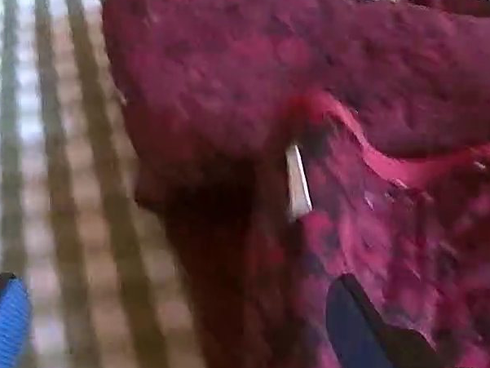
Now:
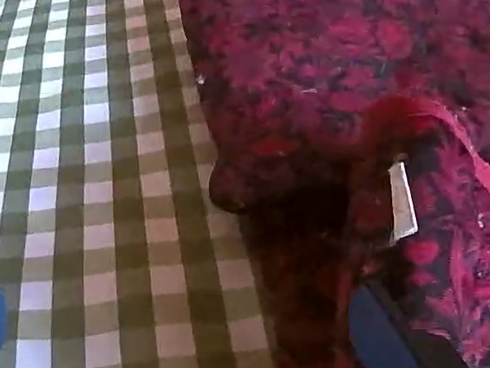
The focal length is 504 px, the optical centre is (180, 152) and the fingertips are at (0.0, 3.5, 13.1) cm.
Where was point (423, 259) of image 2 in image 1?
[318, 235]
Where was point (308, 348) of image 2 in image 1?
[226, 322]
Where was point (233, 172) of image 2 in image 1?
[153, 175]
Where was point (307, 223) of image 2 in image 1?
[218, 215]
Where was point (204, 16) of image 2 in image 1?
[124, 41]
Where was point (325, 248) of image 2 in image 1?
[234, 235]
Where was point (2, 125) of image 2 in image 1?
out of view
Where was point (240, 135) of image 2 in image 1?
[157, 143]
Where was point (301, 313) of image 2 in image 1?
[218, 293]
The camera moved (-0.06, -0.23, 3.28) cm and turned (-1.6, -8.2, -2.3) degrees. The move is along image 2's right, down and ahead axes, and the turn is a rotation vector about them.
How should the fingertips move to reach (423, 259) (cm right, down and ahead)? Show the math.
Match in image 1: (318, 235)
Lens distortion: too large to triangulate
Depth by eye: about 11.5 cm
Right of the camera: about 6.2 cm
Down from the camera: about 2.7 cm
From the fingertips = (right, down, depth) - fingertips = (6.2, 2.7, 11.5) - (0.0, 3.5, 13.1) = (6.2, -0.8, -1.6) cm
Would the fingertips close on that exact spot? no
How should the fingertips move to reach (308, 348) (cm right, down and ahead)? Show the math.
Match in image 1: (226, 322)
Lens distortion: too large to triangulate
Depth by eye: about 16.6 cm
Right of the camera: about 4.6 cm
Down from the camera: about 7.0 cm
From the fingertips = (right, down, depth) - fingertips = (4.6, 7.0, 16.6) - (0.0, 3.5, 13.1) = (4.6, 3.5, 3.5) cm
Would the fingertips close on that exact spot? no
